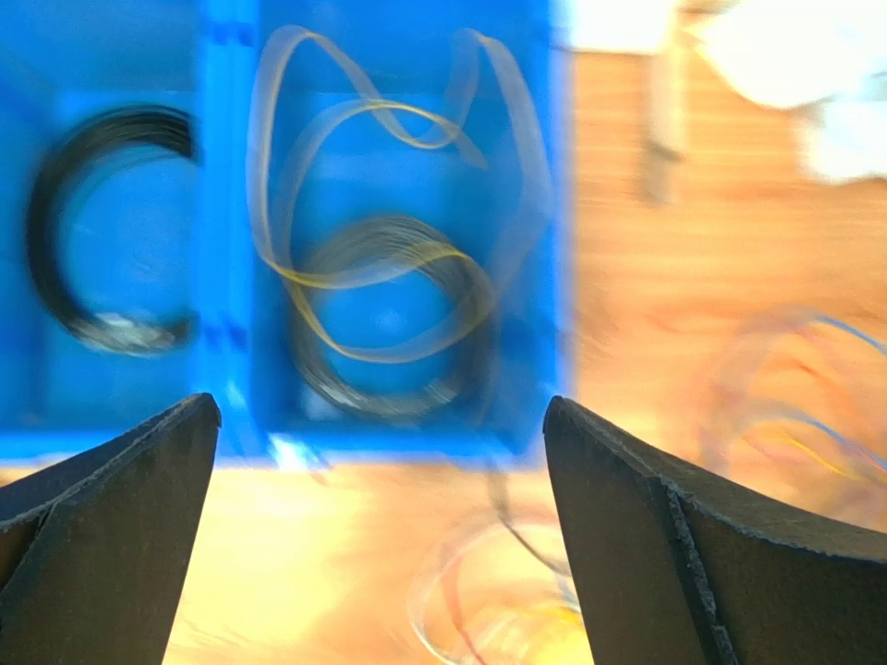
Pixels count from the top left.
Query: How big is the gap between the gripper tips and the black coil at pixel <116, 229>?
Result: Roughly 0.286 metres
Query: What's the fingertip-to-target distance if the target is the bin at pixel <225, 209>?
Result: Roughly 0.151 metres
